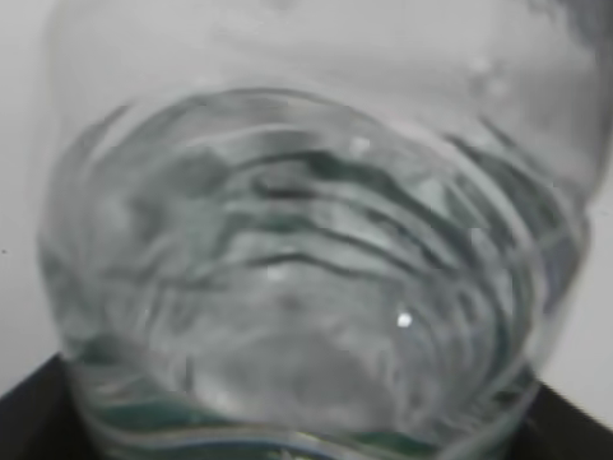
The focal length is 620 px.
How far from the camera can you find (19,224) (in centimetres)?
18.7

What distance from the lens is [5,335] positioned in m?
0.157

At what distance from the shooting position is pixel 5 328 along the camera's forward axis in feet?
0.522

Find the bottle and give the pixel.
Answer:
[320, 273]

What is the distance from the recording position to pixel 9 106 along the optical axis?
0.764 feet

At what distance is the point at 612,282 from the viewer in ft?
0.692
